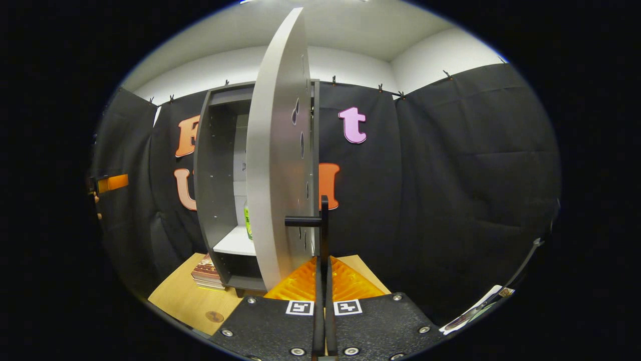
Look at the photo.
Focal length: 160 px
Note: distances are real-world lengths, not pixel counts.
What is the direct line distance between the spot at (346,152) and the spot at (310,297)?
631mm.

what is distance of the spot at (338,210) to the camera
648mm.

Estimate the distance between the camera and the spot at (330,107).
620mm.

Distance of the spot at (329,111) from the lens?
620mm.

Of the spot at (346,152) and the spot at (310,297), is the latter farther from the camera? Yes or no?
No.

The spot at (338,104) — depth?
629mm.

Range to the spot at (353,161)?
655mm.

